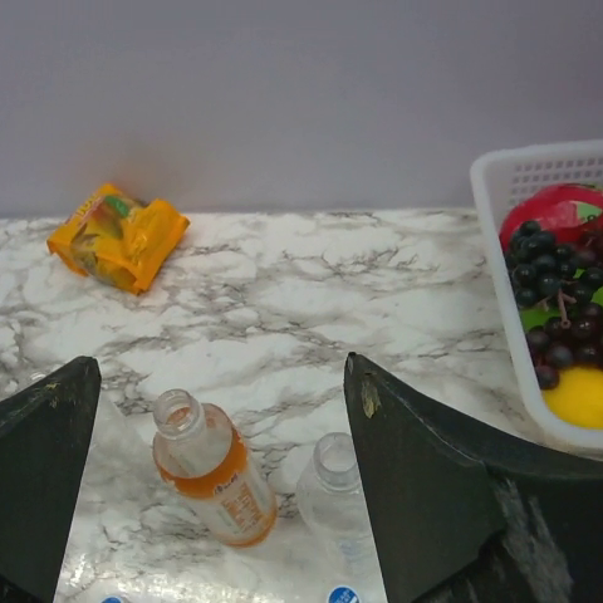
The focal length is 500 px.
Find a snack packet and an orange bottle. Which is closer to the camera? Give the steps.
Snack packet: at (117, 239), depth ≈ 66.6 cm
Orange bottle: at (201, 455), depth ≈ 30.6 cm
Comparison: 30.6 < 66.6
Closer: orange bottle
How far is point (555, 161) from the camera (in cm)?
54.0
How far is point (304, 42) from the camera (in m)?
0.529
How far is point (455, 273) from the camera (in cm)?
58.9
